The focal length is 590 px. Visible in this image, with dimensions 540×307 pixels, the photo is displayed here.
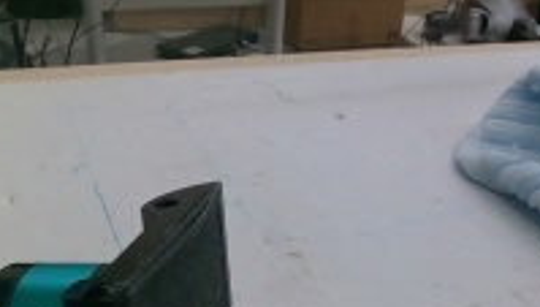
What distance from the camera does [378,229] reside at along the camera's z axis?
0.254 m

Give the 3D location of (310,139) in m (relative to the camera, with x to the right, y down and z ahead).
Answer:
(0.024, -0.007, 0.330)

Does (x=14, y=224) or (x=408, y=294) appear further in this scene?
(x=14, y=224)

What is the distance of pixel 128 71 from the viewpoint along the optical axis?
0.406m

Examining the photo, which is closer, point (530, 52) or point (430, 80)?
point (430, 80)

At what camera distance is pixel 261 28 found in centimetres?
241.1

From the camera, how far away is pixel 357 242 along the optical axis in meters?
0.244

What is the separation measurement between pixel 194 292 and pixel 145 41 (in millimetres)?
2424

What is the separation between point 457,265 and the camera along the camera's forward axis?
0.763ft

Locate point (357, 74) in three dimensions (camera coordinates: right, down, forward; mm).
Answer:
(64, -57, 431)

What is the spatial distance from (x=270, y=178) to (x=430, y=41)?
97.64 inches

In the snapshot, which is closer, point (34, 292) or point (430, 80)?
point (34, 292)

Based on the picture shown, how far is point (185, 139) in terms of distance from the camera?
32.3 centimetres

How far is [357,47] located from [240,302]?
2.476 meters

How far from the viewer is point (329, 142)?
0.329 meters

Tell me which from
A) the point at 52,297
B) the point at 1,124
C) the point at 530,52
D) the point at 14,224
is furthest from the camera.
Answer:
the point at 530,52

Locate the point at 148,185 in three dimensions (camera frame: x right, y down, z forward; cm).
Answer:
(-5.4, 1.5, 28.1)

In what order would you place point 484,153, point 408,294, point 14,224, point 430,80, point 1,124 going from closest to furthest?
1. point 408,294
2. point 14,224
3. point 484,153
4. point 1,124
5. point 430,80

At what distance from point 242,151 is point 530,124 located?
0.520ft

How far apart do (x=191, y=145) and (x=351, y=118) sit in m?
0.101

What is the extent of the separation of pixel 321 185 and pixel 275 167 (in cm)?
2.8

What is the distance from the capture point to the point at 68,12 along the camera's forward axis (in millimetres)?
2491

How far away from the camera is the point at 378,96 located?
0.395 metres
